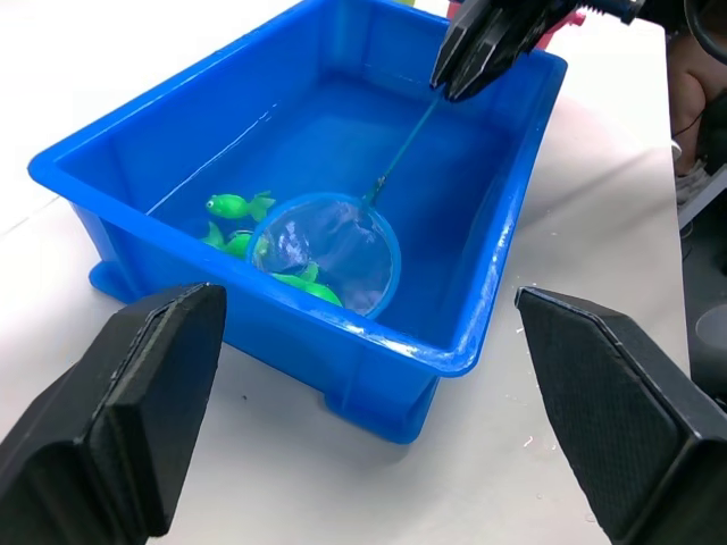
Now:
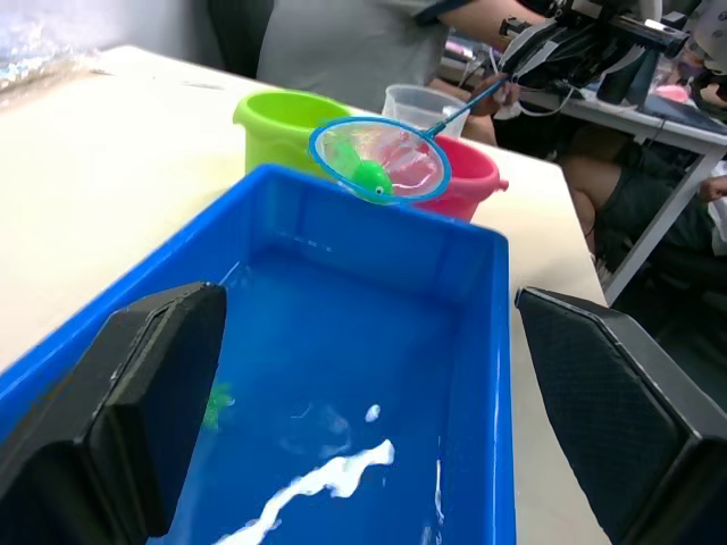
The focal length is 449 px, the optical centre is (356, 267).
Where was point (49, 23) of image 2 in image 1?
out of view
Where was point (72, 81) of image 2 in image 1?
out of view
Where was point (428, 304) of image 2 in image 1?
[482, 136]
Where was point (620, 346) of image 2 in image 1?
on the gripper
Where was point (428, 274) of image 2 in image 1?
[485, 104]
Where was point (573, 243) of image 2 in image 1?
[654, 107]
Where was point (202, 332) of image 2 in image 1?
on the gripper
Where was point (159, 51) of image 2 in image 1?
out of view
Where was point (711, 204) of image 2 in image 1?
out of view
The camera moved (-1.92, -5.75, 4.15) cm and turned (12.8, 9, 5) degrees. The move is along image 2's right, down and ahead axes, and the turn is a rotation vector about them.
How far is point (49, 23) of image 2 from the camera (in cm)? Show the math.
Same point in image 1: out of view, so can't triangulate
Estimated depth ≈ 67.1 cm
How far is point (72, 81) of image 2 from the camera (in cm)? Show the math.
Same point in image 1: out of view, so can't triangulate
Estimated depth ≈ 65.6 cm
